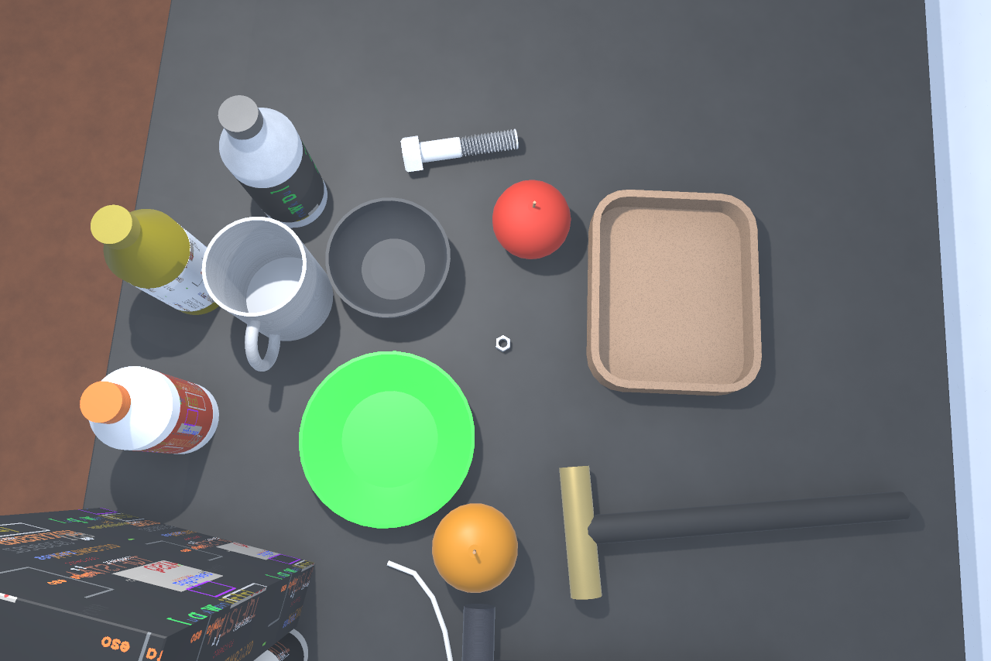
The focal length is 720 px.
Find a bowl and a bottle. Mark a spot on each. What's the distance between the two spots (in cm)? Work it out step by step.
Bowl: pixel (388, 258), depth ≈ 68.7 cm
Bottle: pixel (271, 162), depth ≈ 57.7 cm
Gap across the image ≈ 10.1 cm
Depth gap = 68.7 − 57.7 = 11.0 cm
Total distance = √(gap across the image² + depth gap²) = √(10.1² + 11.0²) = 14.9 cm
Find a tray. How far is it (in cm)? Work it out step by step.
Position in the image: (673, 293)
Edges: (673, 393), (676, 192)
Apparent size = √((676 − 673)² + (393 − 192)²) = 201 px
Real size ≈ 19.0 cm
Depth = focal length × real size ÷ apparent size = 720 × 19.0 ÷ 201 = 68.1 cm
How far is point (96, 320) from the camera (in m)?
1.409
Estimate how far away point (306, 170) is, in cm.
62.4
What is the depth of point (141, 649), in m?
0.337
